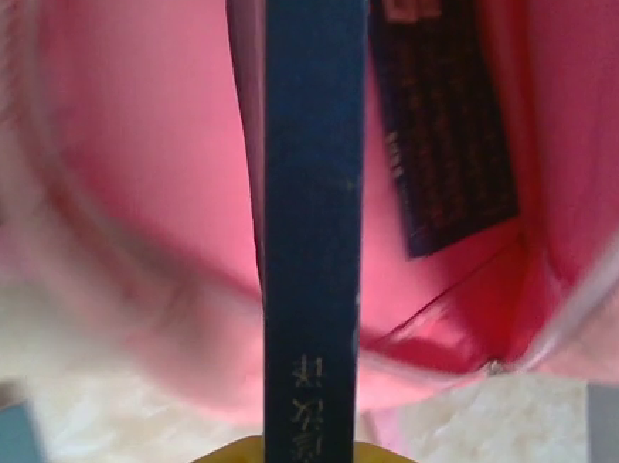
**camera to pixel <92, 392> distance pls
Report lengths in cm.**
roughly 22.9 cm

**How far does pixel <129, 38> lie from the point of view of this shot? Report lengths in cm.**
roughly 21.8 cm

**Is pixel <170, 24> less than 40 cm away from where the picture was taken?**
yes

**How much distance separates the camera from the navy book near <315, 206>? Report lengths in cm.**
roughly 5.0 cm

**What's the depth of pixel <3, 251> in this frame? Report lengths in cm.**
roughly 21.3 cm

**Would you say pixel <220, 61> or pixel <510, 433> is farther from the camera?**
pixel <510, 433>

